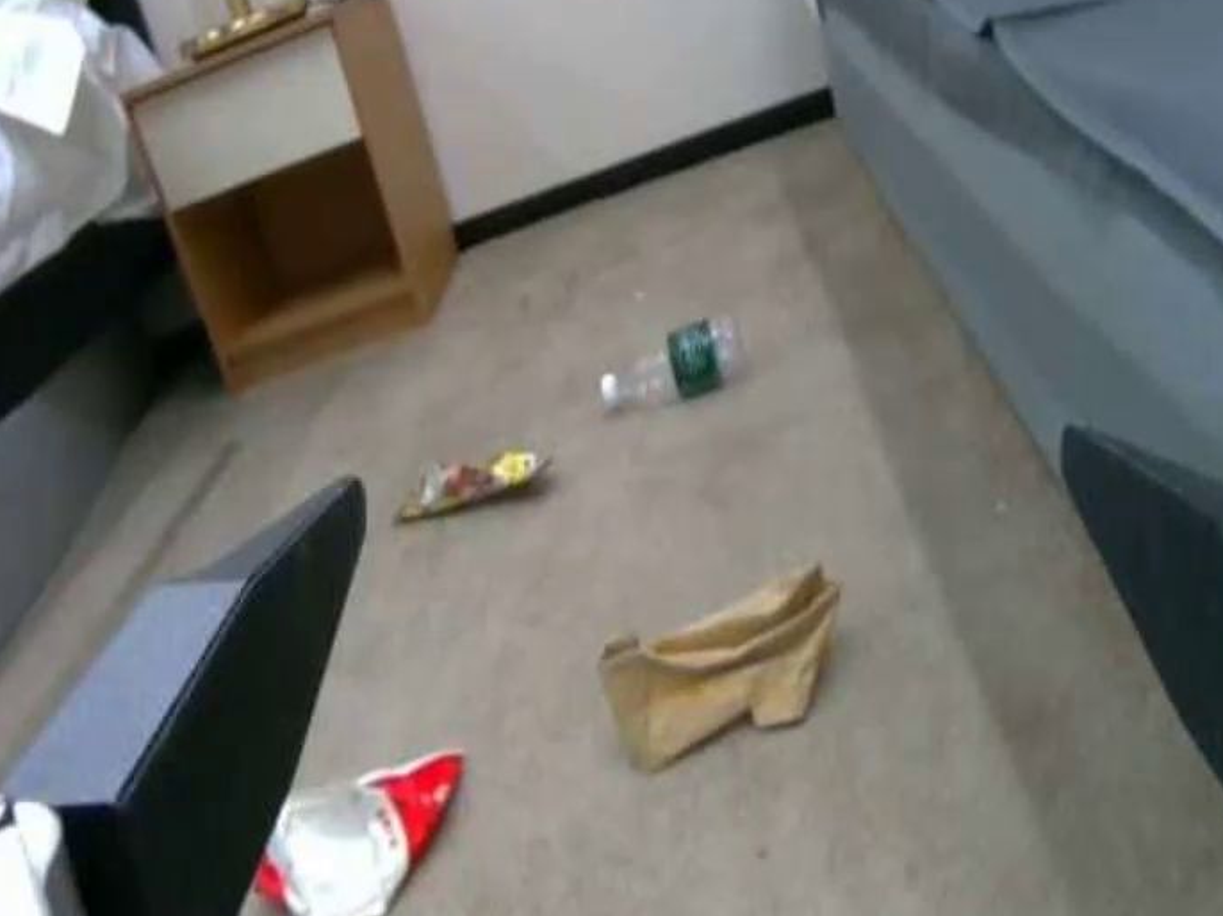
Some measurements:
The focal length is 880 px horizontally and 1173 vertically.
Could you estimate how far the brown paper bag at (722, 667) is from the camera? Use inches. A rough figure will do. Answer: Around 26 in.
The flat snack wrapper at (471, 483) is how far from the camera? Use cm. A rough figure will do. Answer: Around 106 cm.
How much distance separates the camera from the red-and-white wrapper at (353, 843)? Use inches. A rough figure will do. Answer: Around 26 in.
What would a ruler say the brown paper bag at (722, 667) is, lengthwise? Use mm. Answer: Around 173 mm.
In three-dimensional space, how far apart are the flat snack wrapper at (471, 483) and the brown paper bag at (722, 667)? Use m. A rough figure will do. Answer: Around 0.48 m.
